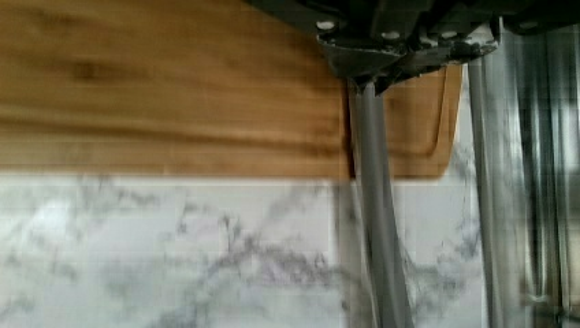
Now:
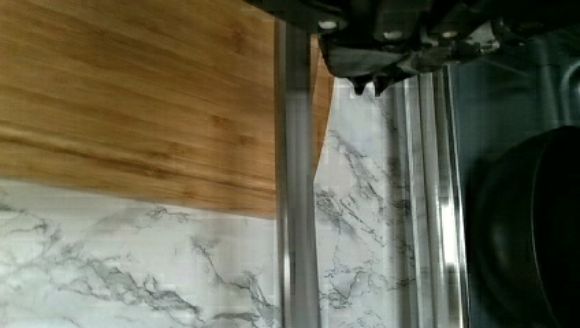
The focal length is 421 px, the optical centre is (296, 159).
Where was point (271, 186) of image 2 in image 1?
[421, 151]
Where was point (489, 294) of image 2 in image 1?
out of view
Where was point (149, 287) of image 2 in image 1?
[319, 264]
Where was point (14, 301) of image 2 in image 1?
[212, 297]
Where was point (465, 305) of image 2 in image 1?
out of view
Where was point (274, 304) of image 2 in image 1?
[419, 263]
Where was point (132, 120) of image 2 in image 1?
[299, 102]
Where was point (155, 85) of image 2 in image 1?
[315, 58]
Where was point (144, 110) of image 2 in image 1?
[308, 88]
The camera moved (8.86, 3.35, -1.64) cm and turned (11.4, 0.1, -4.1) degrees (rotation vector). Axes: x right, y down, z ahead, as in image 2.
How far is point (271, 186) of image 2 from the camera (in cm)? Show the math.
Same point in image 1: (421, 151)
Lens distortion: small
With the camera's turn undone = (421, 151) rotated by (-11.4, -0.1, 4.1) degrees = (420, 245)
Parallax in x = 420 - 271 = 149 px
Pixels from centre = 420 - 296 = 124 px
Depth = (focal length * move right - pixels from centre * move ahead) / parallax = (421 * 8.86 - 124 * (-1.64)) / 149 = (3730.06 - (-203.36)) / 149 = 3933.42 / 149 = 26.4 cm
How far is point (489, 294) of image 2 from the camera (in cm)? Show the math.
Same point in image 1: out of view, so can't triangulate
Depth by eye ~ 33.0 cm
